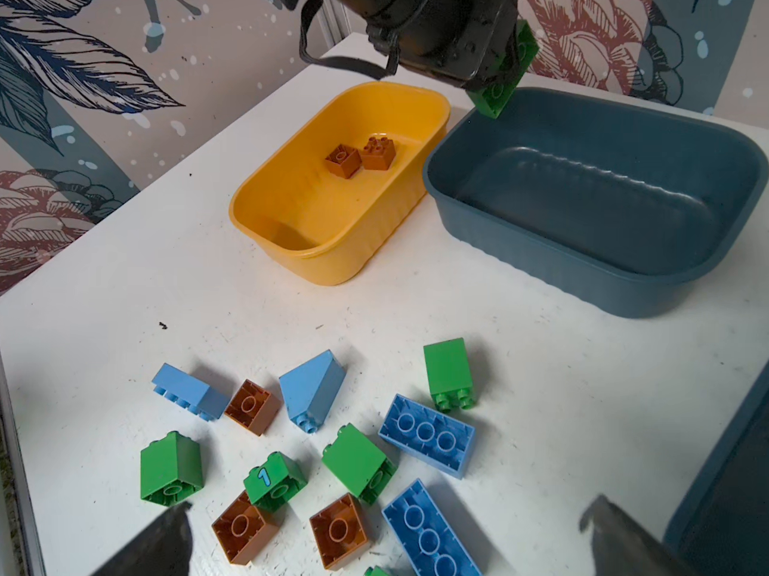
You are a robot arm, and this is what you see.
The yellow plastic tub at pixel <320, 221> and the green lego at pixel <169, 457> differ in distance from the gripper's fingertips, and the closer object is the green lego.
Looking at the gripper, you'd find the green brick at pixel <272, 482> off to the left in this shot.
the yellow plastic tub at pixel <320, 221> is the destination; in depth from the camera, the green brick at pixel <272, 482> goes farther
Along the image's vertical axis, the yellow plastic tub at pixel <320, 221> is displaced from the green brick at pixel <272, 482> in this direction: up.
